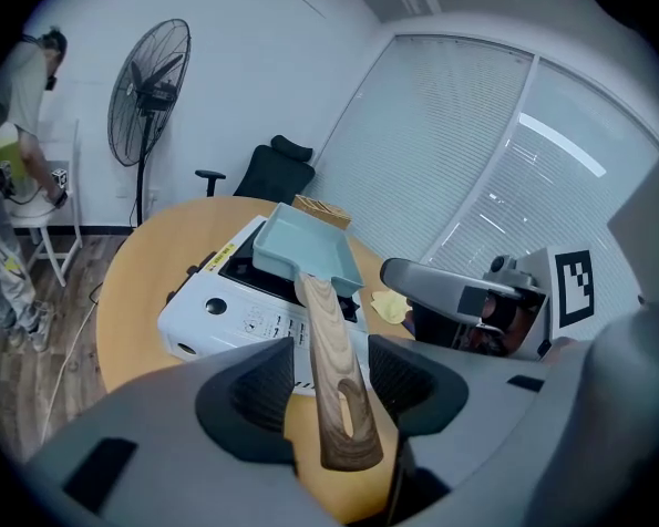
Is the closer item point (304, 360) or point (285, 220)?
point (304, 360)

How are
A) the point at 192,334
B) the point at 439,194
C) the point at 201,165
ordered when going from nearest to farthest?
the point at 192,334, the point at 439,194, the point at 201,165

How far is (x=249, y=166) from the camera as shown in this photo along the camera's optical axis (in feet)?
3.566

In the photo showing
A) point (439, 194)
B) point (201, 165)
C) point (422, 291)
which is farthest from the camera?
point (201, 165)

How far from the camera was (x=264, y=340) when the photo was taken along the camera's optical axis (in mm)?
159

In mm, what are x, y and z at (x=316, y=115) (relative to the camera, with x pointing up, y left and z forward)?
(1124, 104, 1010)

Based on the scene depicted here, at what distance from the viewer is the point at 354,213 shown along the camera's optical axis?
1004 mm

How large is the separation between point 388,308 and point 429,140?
852 mm

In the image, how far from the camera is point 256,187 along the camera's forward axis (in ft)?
3.677

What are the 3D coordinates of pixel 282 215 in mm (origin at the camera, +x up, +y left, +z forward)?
(102, 99, 339)

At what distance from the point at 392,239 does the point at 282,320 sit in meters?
0.790

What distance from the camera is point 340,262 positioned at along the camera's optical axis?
0.324m

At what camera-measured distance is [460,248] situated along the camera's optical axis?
0.631 m

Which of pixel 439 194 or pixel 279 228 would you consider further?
pixel 439 194

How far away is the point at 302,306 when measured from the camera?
0.740 ft

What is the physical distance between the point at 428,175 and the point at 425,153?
12.6 centimetres

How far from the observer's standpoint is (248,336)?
0.509 ft

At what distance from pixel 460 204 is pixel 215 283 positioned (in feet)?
2.917

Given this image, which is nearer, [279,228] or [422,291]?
[422,291]

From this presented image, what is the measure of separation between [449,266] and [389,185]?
0.523 metres

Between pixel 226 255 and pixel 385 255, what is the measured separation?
0.802 metres

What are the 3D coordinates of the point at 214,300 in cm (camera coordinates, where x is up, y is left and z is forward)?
(-4.2, 12.8, 16.3)

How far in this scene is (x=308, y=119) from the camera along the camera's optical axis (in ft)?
3.330
